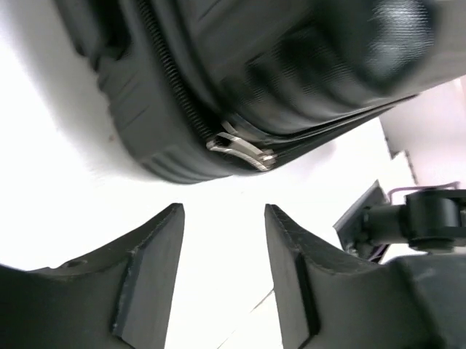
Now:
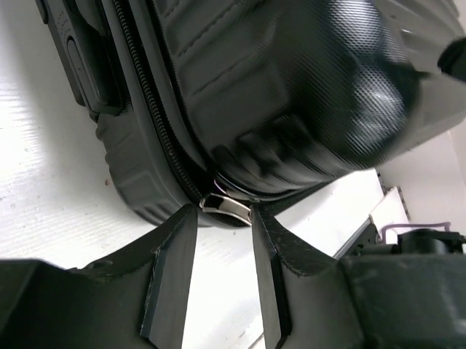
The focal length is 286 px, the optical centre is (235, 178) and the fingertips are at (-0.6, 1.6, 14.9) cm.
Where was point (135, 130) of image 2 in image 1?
[139, 72]
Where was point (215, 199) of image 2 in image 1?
[225, 139]
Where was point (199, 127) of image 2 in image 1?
[206, 58]
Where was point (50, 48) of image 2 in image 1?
out of view
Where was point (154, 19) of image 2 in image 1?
out of view
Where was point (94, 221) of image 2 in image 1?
[100, 177]
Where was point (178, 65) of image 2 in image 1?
out of view
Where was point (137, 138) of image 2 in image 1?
[142, 79]
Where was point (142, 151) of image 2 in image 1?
[147, 95]
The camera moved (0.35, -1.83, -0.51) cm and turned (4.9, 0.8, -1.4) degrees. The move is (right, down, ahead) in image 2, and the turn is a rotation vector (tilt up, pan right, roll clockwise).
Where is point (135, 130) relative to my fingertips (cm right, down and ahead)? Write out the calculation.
Same point in image 1: (139, 72)
Lens distortion: small
With the camera's turn undone = (139, 72) rotated by (-4.9, -0.8, 1.4) degrees = (140, 96)
Parallax in y = 96 - 130 = -34 px
Pixels from centre = 96 - 178 = -82 px
Depth = (focal length * move down - pixels from centre * move ahead) / parallax = (286 * (-1.83) - (-82) * (-0.51)) / (-34) = (-523.38 - 41.82) / (-34) = -565.2 / (-34) = 16.6 cm
Right of the camera = (x - centre x) * depth / focal length = (135 - 235) * 16.6 / 286 = -5.8 cm
Down from the camera = (y - centre y) * depth / focal length = (130 - 178) * 16.6 / 286 = -2.8 cm
From the fingertips = (right, down, depth) - fingertips = (-5.8, -2.8, 16.6) - (-0.6, 1.6, 14.9) = (-5.2, -4.4, 1.7) cm
Is that point where the fingertips would close? no
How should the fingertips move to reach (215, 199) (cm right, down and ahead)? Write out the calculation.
Same point in image 1: (225, 139)
Lens distortion: small
With the camera's turn undone = (225, 139) rotated by (-4.9, -0.8, 1.4) degrees = (222, 163)
Parallax in y = 163 - 199 = -36 px
Pixels from centre = 163 - 178 = -15 px
Depth = (focal length * move down - pixels from centre * move ahead) / parallax = (286 * (-1.83) - (-15) * (-0.51)) / (-36) = (-523.38 - 7.65) / (-36) = -531.03 / (-36) = 14.8 cm
Right of the camera = (x - centre x) * depth / focal length = (215 - 235) * 14.8 / 286 = -1.0 cm
Down from the camera = (y - centre y) * depth / focal length = (199 - 178) * 14.8 / 286 = 1.1 cm
From the fingertips = (right, down, depth) - fingertips = (-1.0, 1.1, 14.8) - (-0.6, 1.6, 14.9) = (-0.4, -0.5, -0.1) cm
Is that point where the fingertips would close? yes
